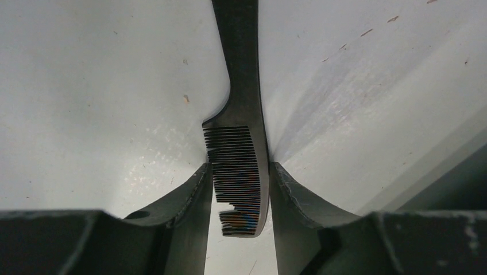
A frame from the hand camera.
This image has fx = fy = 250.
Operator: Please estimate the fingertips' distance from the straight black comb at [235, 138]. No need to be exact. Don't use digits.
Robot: Twenty-three millimetres.
